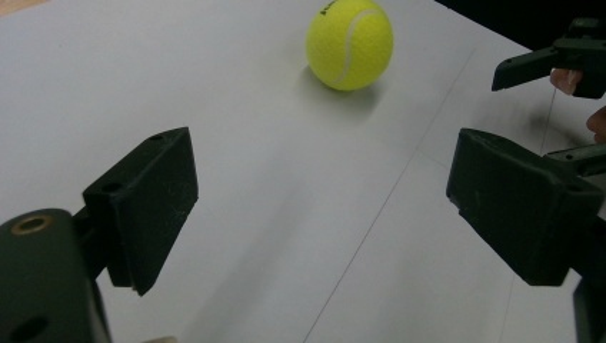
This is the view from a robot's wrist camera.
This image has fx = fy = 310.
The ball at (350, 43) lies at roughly 20.9 cm from the camera.
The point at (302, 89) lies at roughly 24.9 cm from the camera.
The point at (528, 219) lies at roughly 6.3 cm from the camera.
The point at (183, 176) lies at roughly 9.5 cm from the camera.
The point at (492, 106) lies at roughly 29.4 cm from the camera.
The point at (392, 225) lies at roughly 19.8 cm from the camera.
